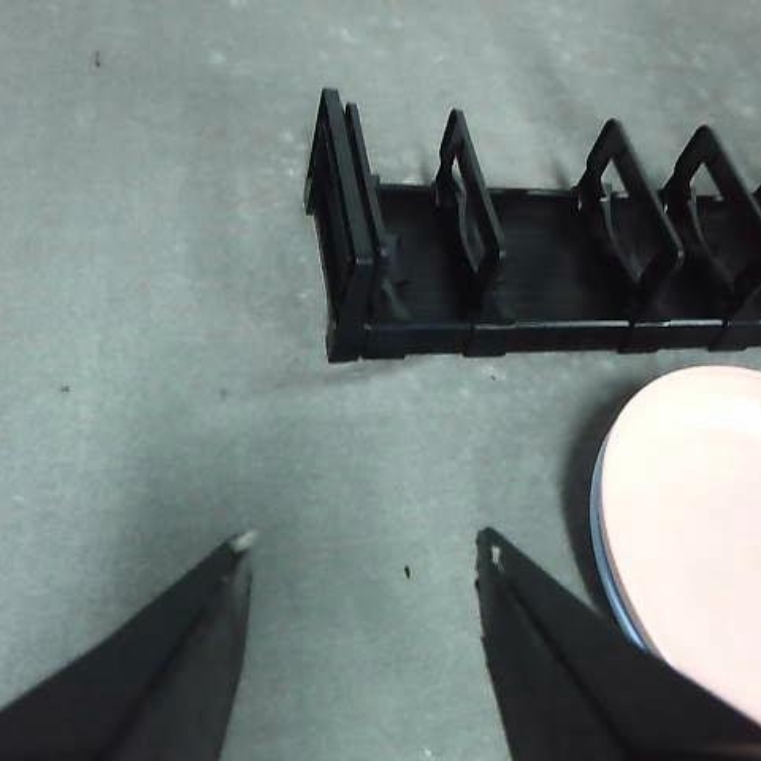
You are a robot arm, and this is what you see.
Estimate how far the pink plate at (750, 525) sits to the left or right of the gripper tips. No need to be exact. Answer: In the left-right direction, the pink plate at (750, 525) is displaced from the claw by 19 centimetres to the right.
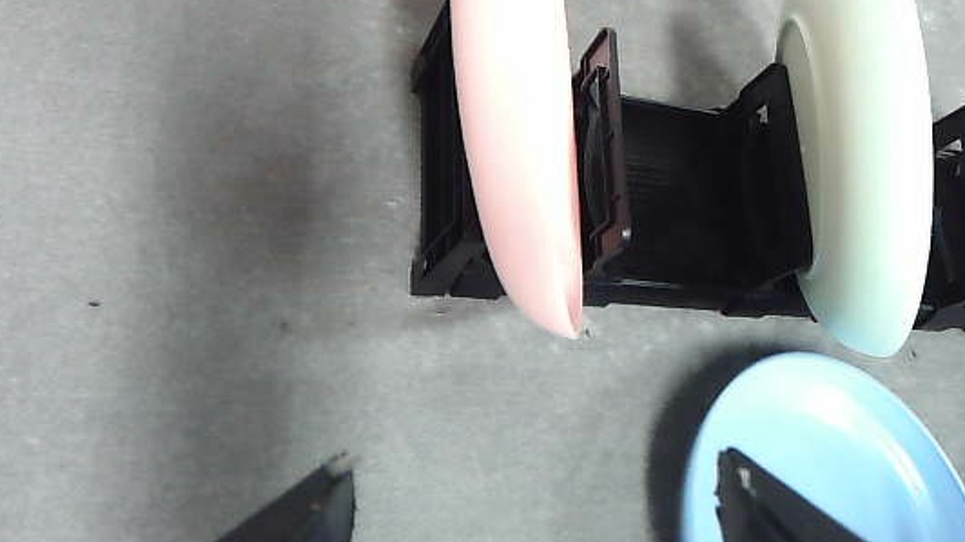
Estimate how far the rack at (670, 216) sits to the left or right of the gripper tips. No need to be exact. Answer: In the left-right direction, the rack at (670, 216) is displaced from the claw by 7 centimetres to the right.
